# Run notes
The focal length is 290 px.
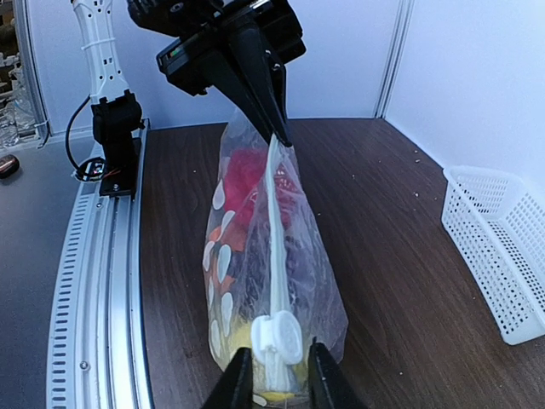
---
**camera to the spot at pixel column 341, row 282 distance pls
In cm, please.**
around 38 cm

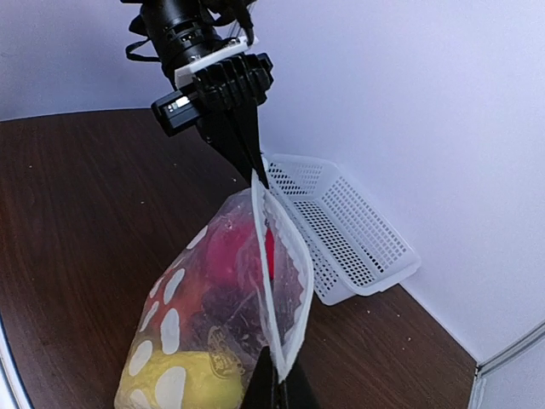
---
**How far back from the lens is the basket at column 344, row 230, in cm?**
around 69 cm

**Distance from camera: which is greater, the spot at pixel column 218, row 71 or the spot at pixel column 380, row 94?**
the spot at pixel column 380, row 94

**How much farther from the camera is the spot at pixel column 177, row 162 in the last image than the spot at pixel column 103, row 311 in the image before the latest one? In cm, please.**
33 cm

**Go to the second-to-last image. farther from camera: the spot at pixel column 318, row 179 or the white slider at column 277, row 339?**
the spot at pixel column 318, row 179

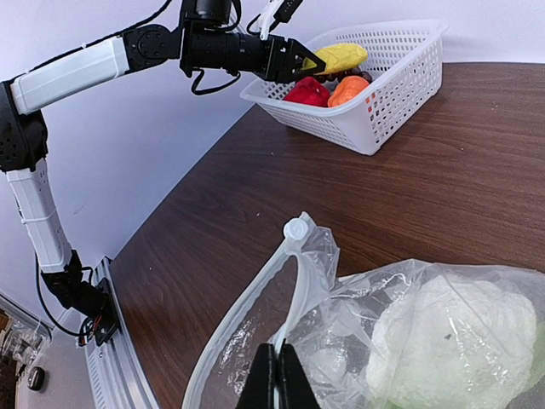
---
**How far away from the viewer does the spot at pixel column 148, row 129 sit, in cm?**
around 68 cm

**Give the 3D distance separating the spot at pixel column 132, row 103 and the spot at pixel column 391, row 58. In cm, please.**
around 60 cm

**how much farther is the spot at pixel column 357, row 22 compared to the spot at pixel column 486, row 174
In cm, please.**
around 27 cm

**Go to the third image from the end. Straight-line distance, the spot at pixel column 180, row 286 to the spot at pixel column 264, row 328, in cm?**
around 30 cm

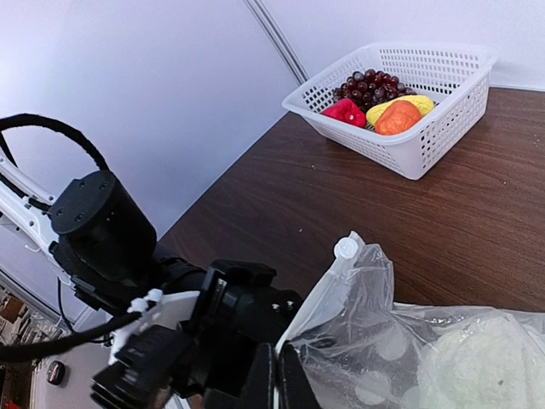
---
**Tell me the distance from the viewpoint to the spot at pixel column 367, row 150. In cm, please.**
around 41 cm

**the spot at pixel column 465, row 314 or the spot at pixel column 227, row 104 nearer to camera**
the spot at pixel column 465, row 314

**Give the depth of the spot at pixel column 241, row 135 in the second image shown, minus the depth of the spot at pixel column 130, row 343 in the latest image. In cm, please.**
12 cm

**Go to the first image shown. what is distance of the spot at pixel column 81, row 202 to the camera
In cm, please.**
around 43 cm

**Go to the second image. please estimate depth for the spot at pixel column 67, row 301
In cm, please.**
around 29 cm

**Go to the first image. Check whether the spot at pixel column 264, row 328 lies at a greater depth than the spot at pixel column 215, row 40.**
no

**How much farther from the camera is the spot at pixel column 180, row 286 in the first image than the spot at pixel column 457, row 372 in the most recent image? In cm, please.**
19 cm

